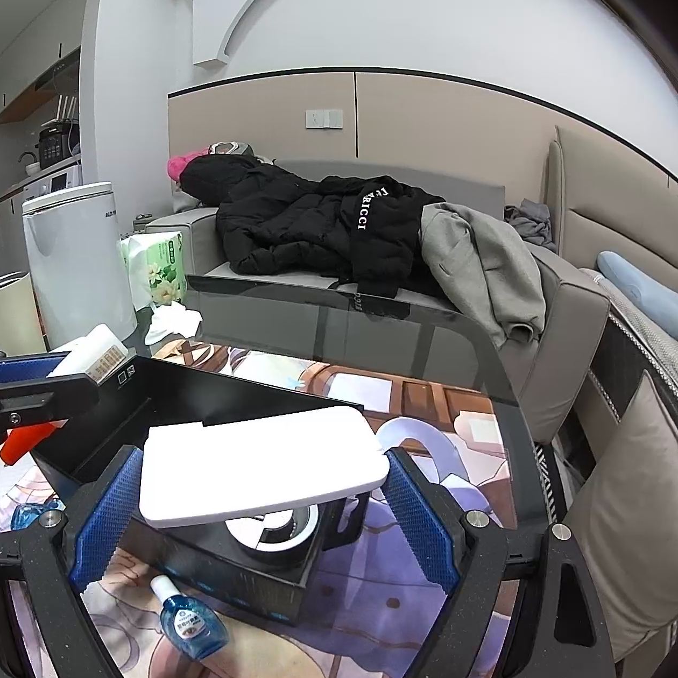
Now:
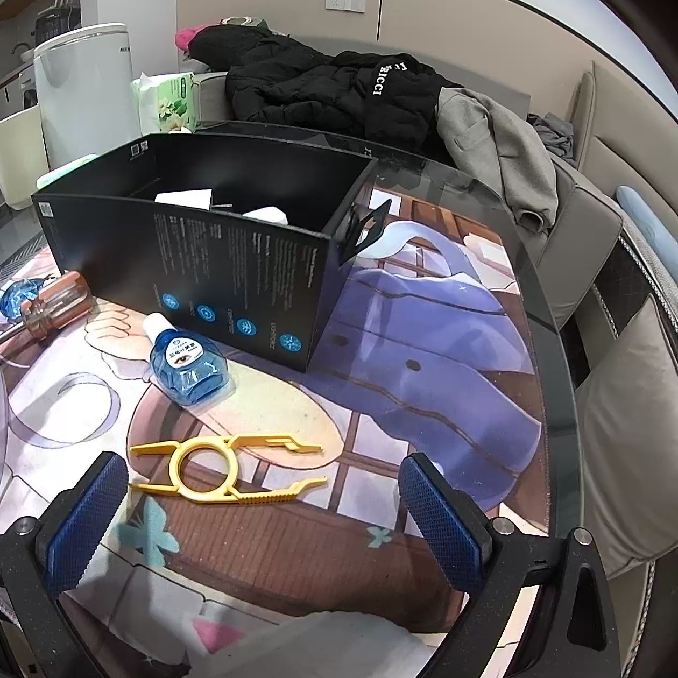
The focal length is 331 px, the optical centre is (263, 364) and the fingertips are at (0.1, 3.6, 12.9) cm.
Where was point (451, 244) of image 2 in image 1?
[440, 436]
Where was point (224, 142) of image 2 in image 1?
[212, 378]
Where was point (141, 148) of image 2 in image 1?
[128, 374]
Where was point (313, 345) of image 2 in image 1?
[302, 603]
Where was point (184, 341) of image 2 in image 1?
[189, 614]
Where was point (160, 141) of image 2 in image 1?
[147, 362]
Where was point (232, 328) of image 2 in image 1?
[229, 598]
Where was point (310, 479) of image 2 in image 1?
out of view
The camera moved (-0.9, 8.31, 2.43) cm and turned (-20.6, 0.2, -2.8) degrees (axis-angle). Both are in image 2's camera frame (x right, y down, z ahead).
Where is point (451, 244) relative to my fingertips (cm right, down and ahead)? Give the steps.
In image 1: (440, 436)
Lens distortion: too large to triangulate
Depth by eye ≈ 24.4 cm
Right of the camera ≈ 16.6 cm
Down from the camera ≈ -10.7 cm
Offset = (right, down, depth) − fingertips = (16.6, -10.7, 24.4) − (0.1, 3.6, 12.9) = (16.5, -14.3, 11.5) cm
Is that point where the fingertips would close? no
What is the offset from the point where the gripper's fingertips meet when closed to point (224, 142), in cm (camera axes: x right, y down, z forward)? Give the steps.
In image 1: (212, 378)
Lens distortion: too large to triangulate
Depth by eye ≈ 19.3 cm
Right of the camera ≈ -2.8 cm
Down from the camera ≈ -15.6 cm
Offset = (right, down, depth) − fingertips = (-2.8, -15.6, 19.3) − (0.1, 3.6, 12.9) = (-2.9, -19.2, 6.4) cm
Is that point where the fingertips would close? no
